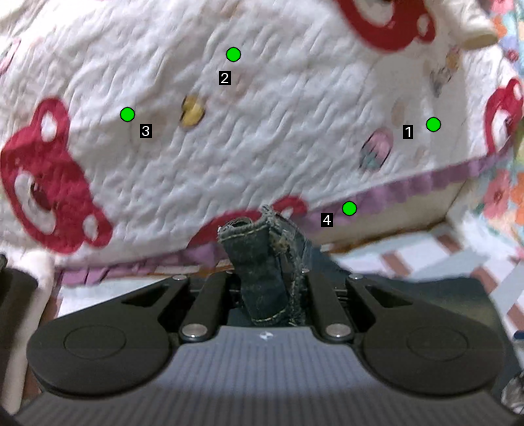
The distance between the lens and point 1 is 34.7 cm.
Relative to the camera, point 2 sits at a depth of 25.1 cm.
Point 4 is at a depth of 38.5 cm.
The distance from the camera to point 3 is 24.6 cm.
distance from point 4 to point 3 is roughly 34.8 cm
